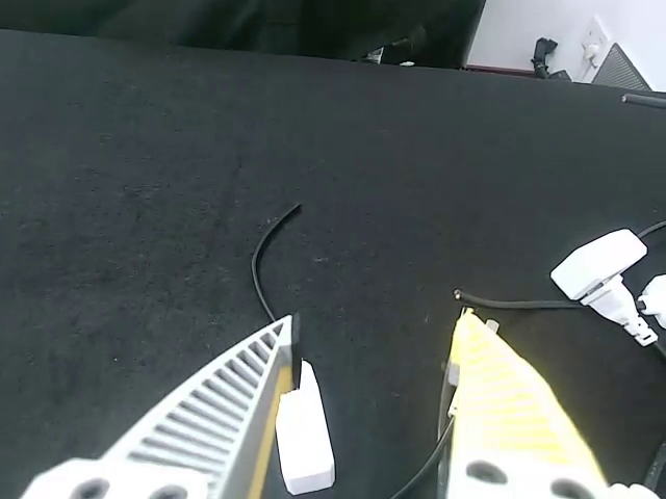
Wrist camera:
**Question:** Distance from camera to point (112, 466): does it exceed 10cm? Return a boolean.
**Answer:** False

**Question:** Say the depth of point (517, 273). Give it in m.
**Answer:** 0.278m

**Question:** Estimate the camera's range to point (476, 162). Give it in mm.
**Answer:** 334mm

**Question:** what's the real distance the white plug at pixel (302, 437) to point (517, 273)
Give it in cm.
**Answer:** 16.2cm

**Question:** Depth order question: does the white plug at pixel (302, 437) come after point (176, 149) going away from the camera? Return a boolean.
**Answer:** False

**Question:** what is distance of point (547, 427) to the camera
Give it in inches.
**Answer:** 3.3in

